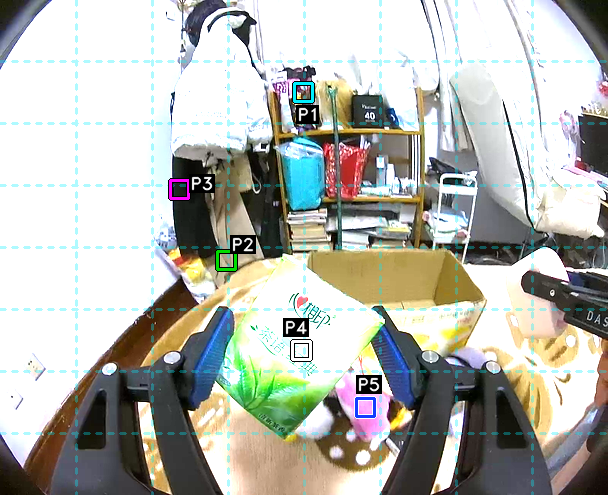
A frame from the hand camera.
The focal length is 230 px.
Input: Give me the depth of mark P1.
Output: It's 89.9 centimetres away.
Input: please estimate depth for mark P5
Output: That's 19.5 centimetres.
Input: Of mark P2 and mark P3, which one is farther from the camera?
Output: mark P2
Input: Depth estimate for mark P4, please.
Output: Depth: 8.7 centimetres.
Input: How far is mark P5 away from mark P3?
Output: Estimated: 102.2 centimetres.
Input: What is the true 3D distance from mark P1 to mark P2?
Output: Just about 90.1 centimetres.
